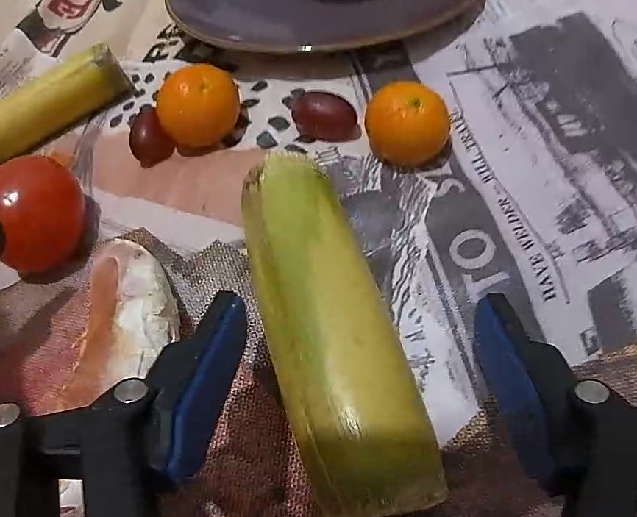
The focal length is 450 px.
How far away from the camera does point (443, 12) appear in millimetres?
189

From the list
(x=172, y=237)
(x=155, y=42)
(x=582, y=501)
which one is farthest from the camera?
(x=155, y=42)

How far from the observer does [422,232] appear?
15.8cm

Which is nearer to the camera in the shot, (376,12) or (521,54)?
(521,54)

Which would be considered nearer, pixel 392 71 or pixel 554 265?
pixel 554 265

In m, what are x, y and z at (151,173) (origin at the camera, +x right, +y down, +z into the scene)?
(-0.074, -0.036, 0.190)

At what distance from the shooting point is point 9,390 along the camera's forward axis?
0.14m

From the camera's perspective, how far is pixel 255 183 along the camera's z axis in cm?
14.3

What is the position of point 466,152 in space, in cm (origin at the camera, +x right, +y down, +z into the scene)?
(6.0, -4.2, 17.4)

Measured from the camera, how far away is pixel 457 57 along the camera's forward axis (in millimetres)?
199

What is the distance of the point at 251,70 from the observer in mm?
214

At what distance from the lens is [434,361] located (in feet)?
0.46

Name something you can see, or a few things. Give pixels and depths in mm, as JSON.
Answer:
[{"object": "shell-like dish", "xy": [134, 301], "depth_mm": 136}]

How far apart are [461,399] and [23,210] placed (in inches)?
6.62

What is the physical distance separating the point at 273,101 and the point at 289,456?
0.15m

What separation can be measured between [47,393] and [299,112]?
0.491 ft

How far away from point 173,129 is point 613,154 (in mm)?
187

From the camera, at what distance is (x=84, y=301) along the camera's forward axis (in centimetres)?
16.0
